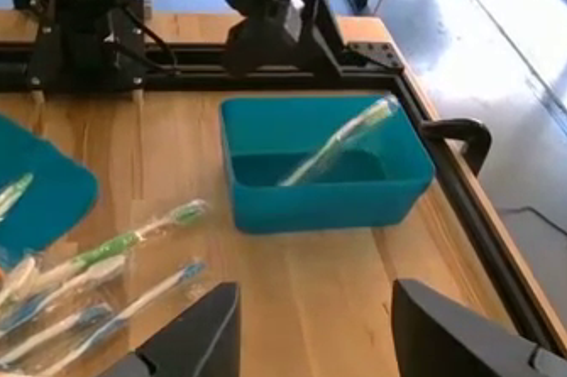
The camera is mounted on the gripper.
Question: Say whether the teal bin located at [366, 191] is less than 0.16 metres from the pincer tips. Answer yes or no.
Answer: no

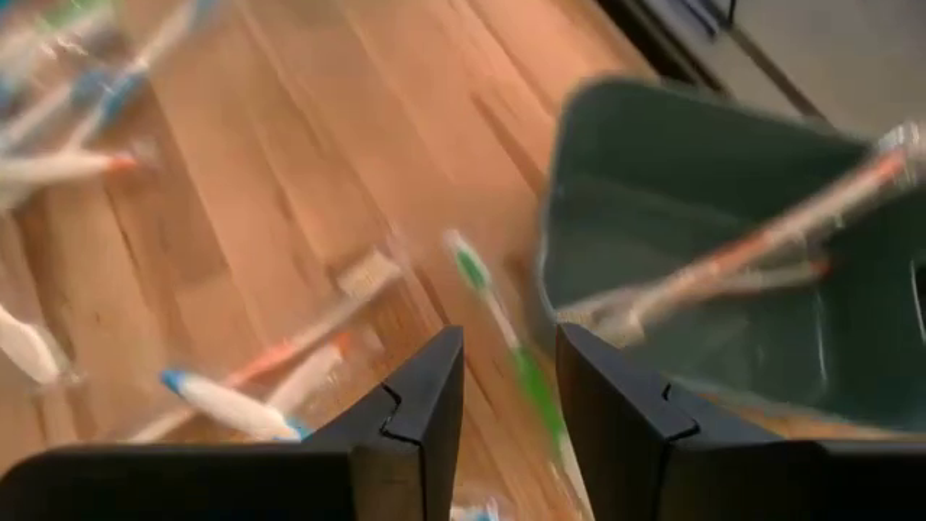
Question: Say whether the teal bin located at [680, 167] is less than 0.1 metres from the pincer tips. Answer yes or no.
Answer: no

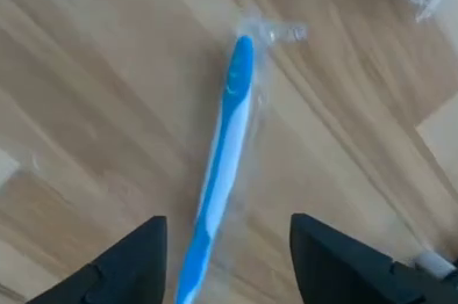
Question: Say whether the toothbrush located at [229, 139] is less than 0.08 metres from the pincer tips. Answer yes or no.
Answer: yes

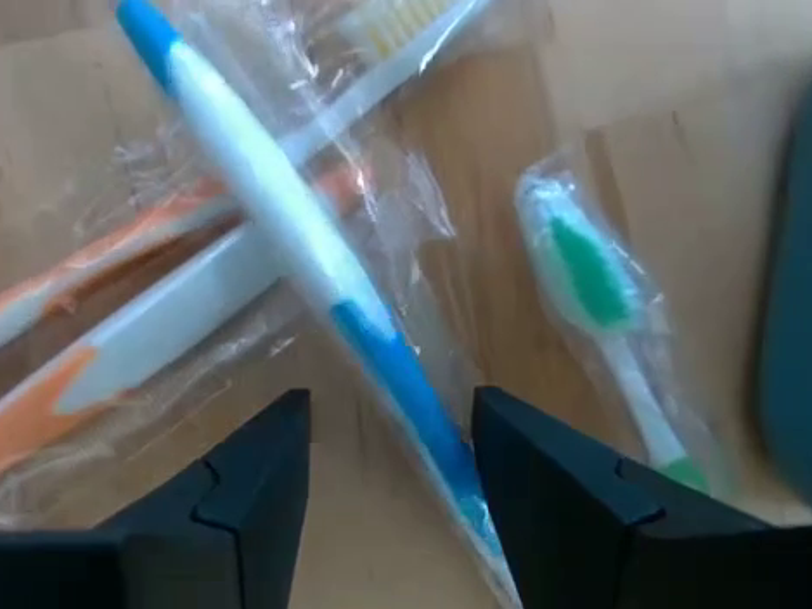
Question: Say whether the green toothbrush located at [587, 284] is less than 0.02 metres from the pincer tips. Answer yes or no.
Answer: no

